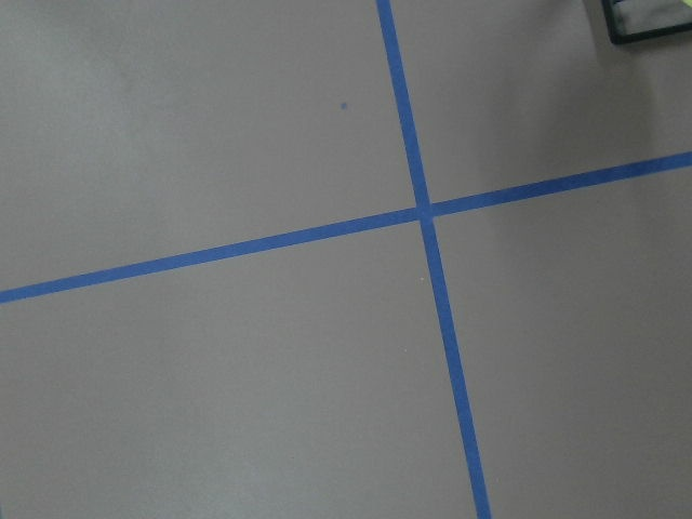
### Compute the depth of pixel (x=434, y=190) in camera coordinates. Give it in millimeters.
Roughly 375 mm from the viewpoint.

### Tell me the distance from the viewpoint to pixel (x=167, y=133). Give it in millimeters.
Pixel (x=167, y=133) sits about 406 mm away.

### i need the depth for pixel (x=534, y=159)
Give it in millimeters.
Approximately 364 mm.

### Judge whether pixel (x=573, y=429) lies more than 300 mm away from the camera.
yes

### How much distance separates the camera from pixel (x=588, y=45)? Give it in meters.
That's 0.357 m.

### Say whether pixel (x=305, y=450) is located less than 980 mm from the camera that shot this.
yes

